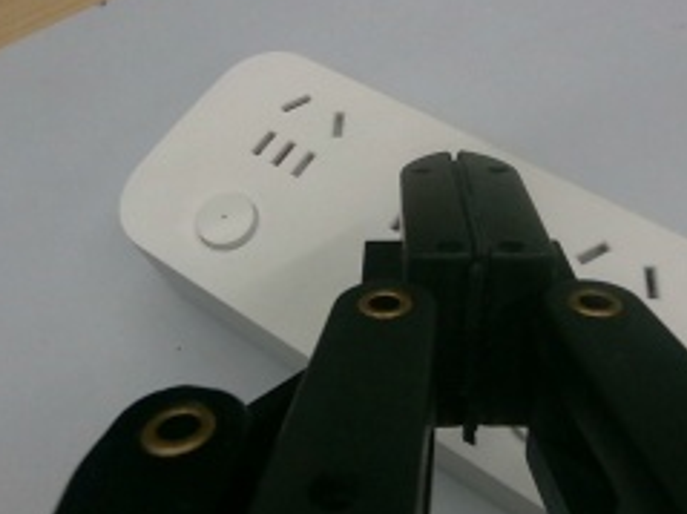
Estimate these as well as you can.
If the round button @ (225,219) were knocked straight sideways toward the farther of the photo's left and right edges, which edge would it head for, right or left? Answer in JSON.
=> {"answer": "right"}
To fix the centring error on the round button @ (225,219), should the camera be rotated right or left? Answer in JSON.
=> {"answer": "left"}
